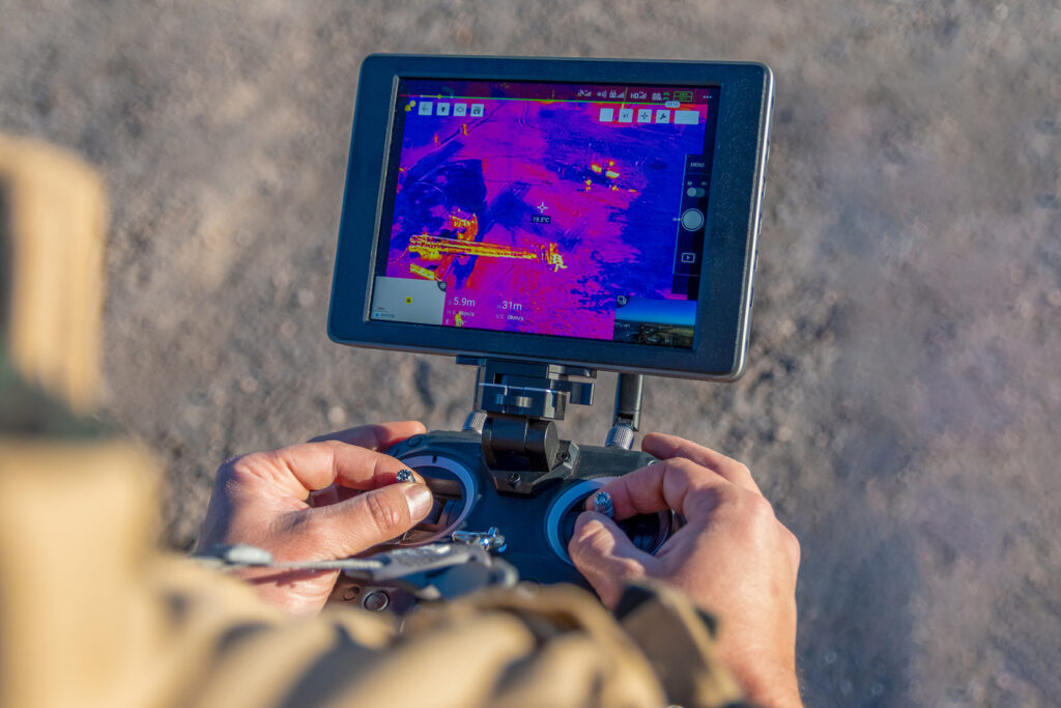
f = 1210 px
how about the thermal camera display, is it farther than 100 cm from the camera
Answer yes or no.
No
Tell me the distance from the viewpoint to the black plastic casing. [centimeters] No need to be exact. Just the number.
61
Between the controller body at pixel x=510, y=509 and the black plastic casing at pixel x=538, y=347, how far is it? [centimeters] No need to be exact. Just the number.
8
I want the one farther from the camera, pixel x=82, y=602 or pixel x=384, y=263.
pixel x=384, y=263
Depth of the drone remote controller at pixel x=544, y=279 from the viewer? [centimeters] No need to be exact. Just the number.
61
